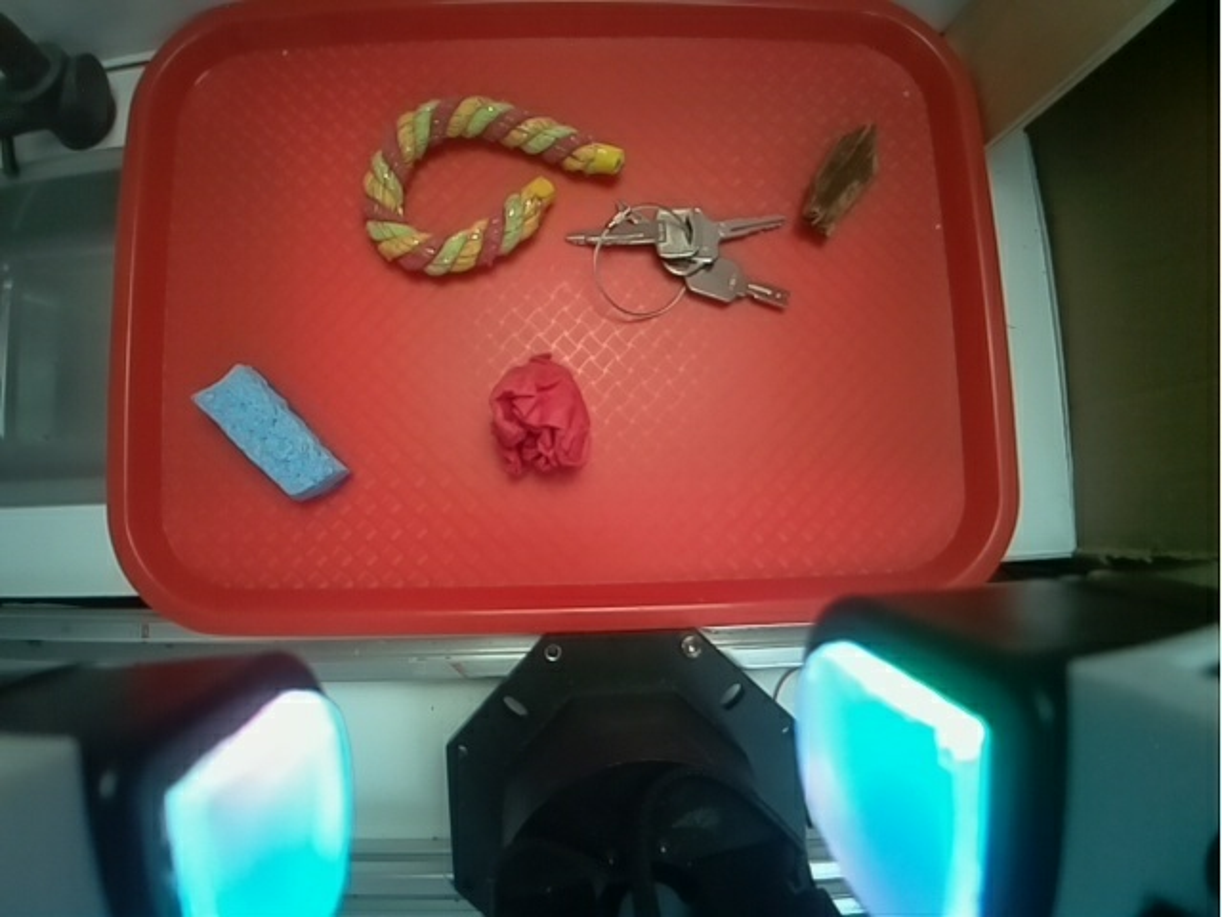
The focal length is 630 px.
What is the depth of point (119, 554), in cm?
26.4
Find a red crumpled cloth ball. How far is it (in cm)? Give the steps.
Position in the image: (537, 415)
Edges: (533, 356), (546, 474)
Apparent size = √((546 - 533)² + (474 - 356)²) = 119 px
Actual size ≈ 4.8 cm
Depth = focal length · actual size / apparent size = 630 · 4.8 / 119 = 25.4 cm
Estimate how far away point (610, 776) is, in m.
0.191
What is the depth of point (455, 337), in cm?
28.4
